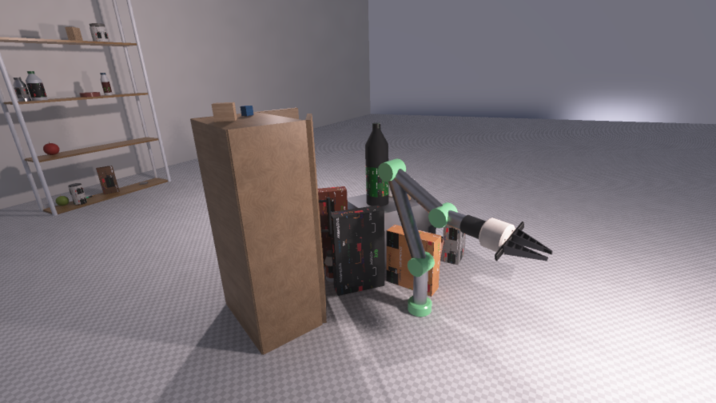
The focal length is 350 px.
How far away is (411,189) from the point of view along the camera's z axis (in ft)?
3.29

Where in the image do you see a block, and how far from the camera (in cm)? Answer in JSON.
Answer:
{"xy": [224, 112], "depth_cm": 88.3}

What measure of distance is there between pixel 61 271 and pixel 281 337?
1080mm

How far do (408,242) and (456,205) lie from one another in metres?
1.01

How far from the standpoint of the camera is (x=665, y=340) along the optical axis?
969 millimetres

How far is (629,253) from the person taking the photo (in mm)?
1409

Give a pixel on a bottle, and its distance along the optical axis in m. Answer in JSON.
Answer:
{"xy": [372, 162], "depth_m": 1.308}

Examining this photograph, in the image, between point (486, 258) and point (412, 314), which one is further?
point (486, 258)

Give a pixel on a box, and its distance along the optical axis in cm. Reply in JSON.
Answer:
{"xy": [453, 245], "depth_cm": 135.4}

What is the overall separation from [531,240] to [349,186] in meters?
1.59

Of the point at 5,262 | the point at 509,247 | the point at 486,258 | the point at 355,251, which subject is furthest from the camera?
the point at 5,262

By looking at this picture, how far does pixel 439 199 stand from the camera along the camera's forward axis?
2.06m

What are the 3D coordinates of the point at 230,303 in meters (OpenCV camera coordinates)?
(-0.407, 0.325, 1.129)

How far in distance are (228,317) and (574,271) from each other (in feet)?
4.03

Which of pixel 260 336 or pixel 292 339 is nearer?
pixel 260 336

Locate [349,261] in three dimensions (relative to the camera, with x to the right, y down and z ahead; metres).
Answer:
(-0.028, 0.198, 1.177)

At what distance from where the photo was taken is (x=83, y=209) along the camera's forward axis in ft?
6.91

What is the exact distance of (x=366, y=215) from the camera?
3.743 feet

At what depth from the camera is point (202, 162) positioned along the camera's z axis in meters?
0.98

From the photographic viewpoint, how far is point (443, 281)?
1.27 metres
